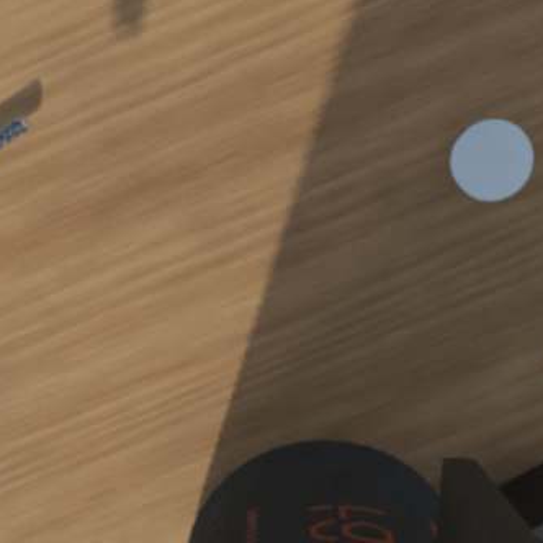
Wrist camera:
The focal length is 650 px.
Must the end effector translate rightward to align with the coin?
(a) Yes (b) No
a
in the cam frame, jaws up or down toward the coin
(a) up (b) down
a
How far should you strafe to line up with the point at (409, 452)?
(a) left by 0.050 m (b) right by 0.050 m
b
Along the viewing direction, how far away is the coin?
(a) 0.350 m (b) 0.159 m (c) 0.073 m
b
I want to point straight at the point at (511, 58). In my camera view, up or down?
(a) down (b) up
b
